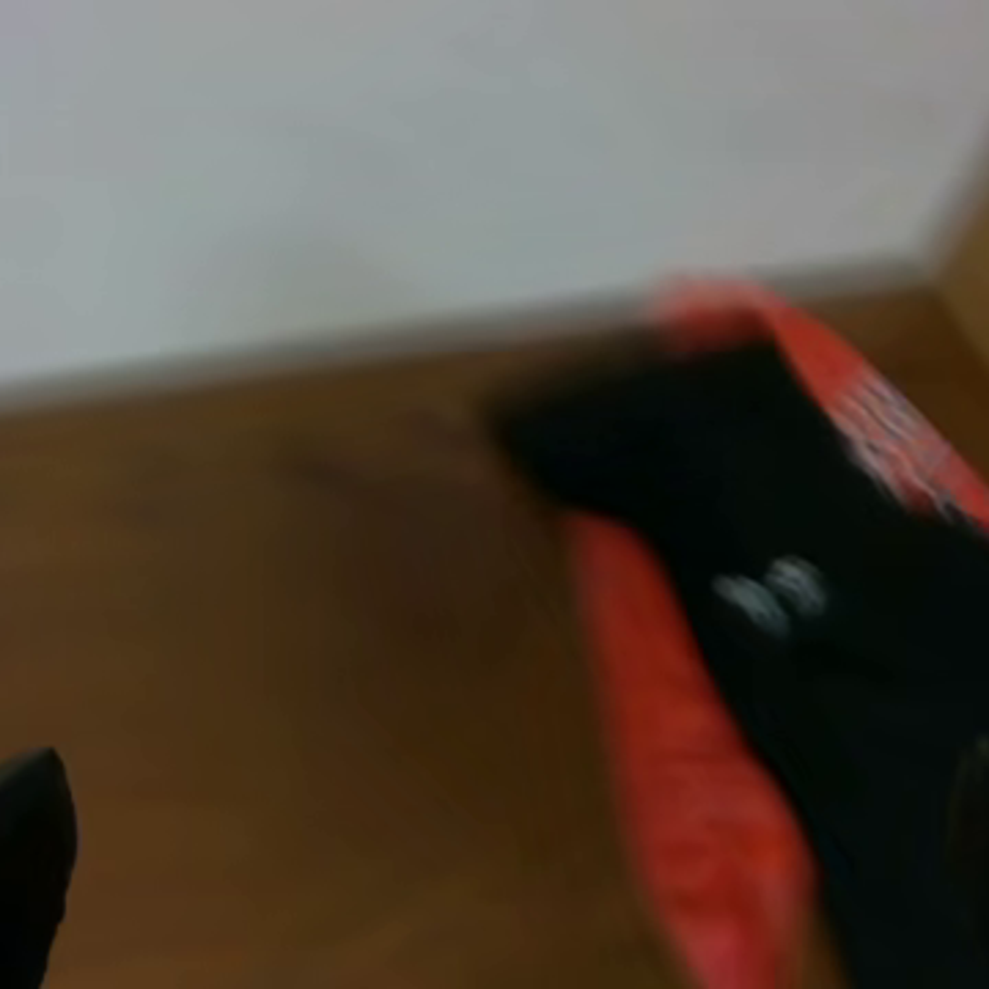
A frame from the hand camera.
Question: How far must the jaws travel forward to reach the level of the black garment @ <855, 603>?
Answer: Around 31.3 centimetres.

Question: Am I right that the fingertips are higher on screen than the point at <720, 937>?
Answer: Yes.

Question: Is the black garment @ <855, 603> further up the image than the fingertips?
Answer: Yes.

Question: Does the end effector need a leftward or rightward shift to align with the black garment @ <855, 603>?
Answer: Right.

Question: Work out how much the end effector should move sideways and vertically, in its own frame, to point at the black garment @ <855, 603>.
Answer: Right by 17.5 centimetres and down by 16.6 centimetres.

